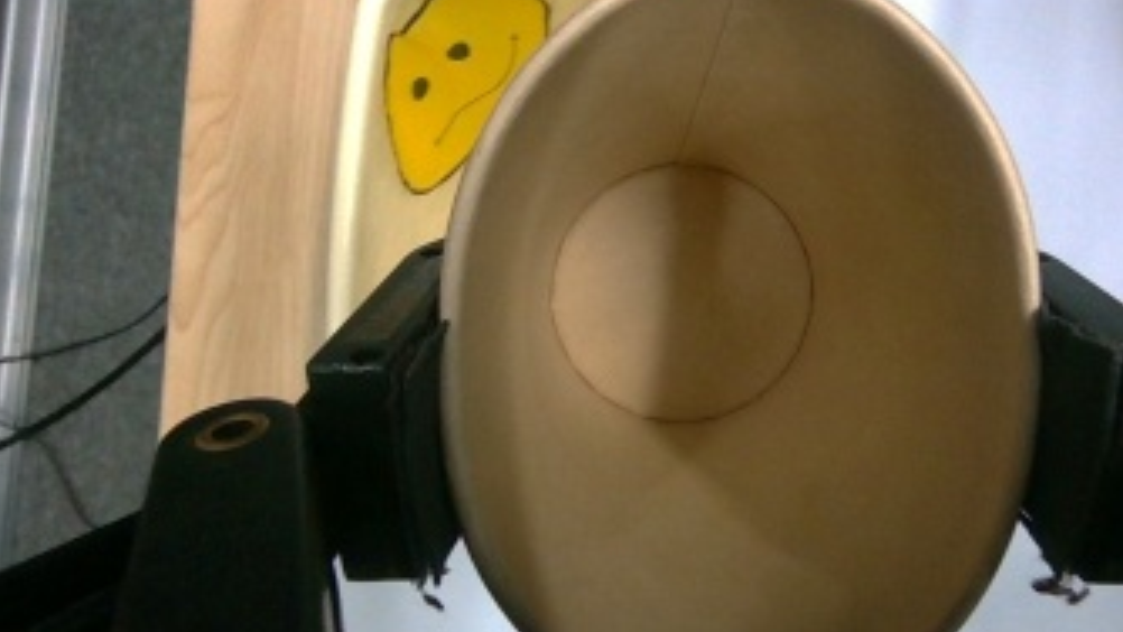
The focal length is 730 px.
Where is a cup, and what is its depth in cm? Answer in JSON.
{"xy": [734, 361], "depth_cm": 15.2}
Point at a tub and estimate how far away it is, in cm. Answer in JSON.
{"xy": [358, 159], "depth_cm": 22.3}
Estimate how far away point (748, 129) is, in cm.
11.9
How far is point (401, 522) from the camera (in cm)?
7.1
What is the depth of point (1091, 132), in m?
0.369
